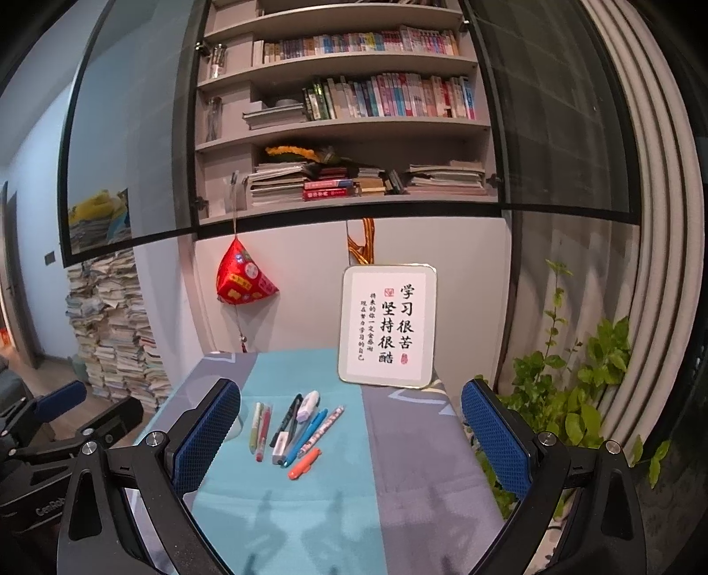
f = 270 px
Check whether the width of the framed white calligraphy board at pixel <387, 328> is under 4 inches. Yes or no? -> no
Between the orange marker at pixel <303, 465> and the framed white calligraphy board at pixel <387, 328>, which is at greater depth? -> the framed white calligraphy board
